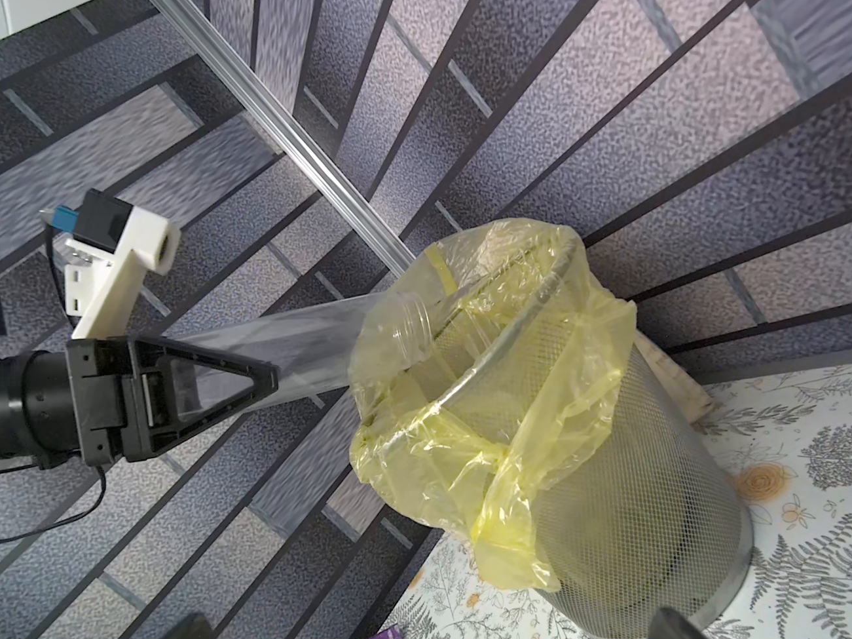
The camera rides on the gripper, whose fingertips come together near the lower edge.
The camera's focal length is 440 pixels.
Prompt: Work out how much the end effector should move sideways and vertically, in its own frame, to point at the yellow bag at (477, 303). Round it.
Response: 5 centimeters to the right and 5 centimeters down.

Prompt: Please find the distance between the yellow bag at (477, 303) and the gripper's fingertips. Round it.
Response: 39 centimeters.

